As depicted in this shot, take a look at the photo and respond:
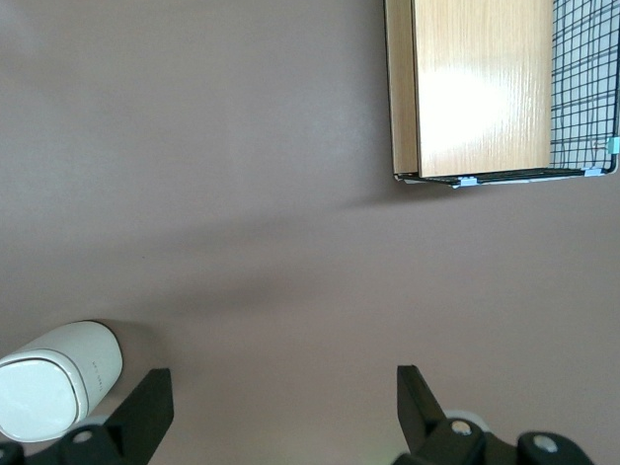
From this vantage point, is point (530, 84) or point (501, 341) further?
point (501, 341)

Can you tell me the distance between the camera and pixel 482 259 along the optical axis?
0.627 metres

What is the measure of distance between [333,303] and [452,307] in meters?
0.203

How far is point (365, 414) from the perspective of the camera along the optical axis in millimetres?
672

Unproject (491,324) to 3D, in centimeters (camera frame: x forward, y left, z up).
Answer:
(64.5, -31.0, -15.7)

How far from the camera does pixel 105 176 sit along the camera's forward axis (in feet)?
1.987

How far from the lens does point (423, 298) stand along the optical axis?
0.638 meters

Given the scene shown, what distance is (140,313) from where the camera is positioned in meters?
0.642

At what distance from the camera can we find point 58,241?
623mm

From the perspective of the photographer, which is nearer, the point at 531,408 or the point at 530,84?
the point at 530,84

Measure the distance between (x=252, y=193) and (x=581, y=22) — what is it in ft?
1.523

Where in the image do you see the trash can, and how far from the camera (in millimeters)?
[52,381], 513 millimeters

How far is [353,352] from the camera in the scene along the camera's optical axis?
65.3cm

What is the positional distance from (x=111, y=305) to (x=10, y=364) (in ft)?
0.516

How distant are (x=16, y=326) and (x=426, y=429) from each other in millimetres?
768

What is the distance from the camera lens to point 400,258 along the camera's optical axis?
62.7 centimetres

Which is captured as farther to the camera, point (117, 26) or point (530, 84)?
point (117, 26)

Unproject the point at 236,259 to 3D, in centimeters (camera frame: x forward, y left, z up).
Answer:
(62.7, 12.1, -4.4)
